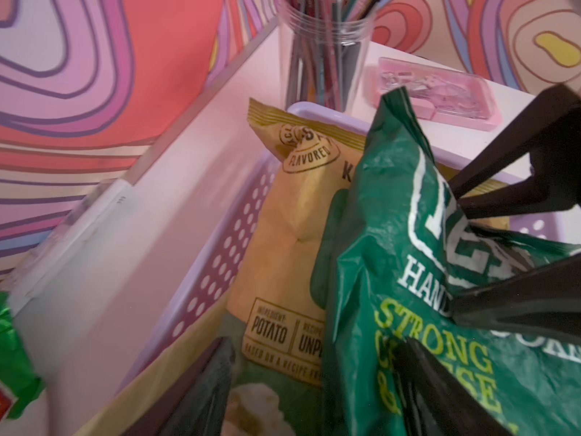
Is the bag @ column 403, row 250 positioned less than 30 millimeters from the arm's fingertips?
No

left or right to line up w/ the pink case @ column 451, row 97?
right

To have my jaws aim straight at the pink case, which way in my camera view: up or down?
up

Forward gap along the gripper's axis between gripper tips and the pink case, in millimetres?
356

